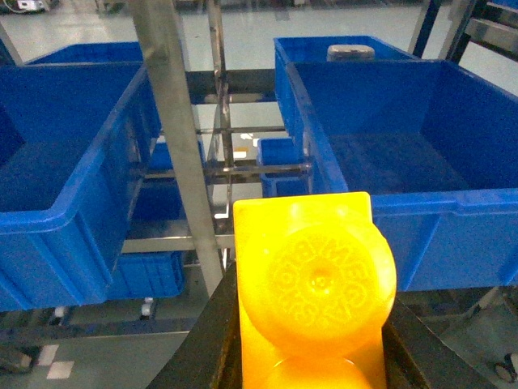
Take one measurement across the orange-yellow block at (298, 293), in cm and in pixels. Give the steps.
Actual span ≈ 3.2 cm
Edges: (238, 297), (396, 289)
Span in pixels = √((396 − 238)² + (297 − 289)²) = 158 px
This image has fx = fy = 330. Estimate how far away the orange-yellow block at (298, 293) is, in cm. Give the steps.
Distance from the camera = focal length × actual span / span in pixels = 330 × 3.2 / 158 = 6.7 cm
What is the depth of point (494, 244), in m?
0.38
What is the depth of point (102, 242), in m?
0.42
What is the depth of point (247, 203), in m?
0.07
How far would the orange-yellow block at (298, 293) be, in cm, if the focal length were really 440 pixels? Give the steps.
Distance from the camera = focal length × actual span / span in pixels = 440 × 3.2 / 158 = 8.9 cm
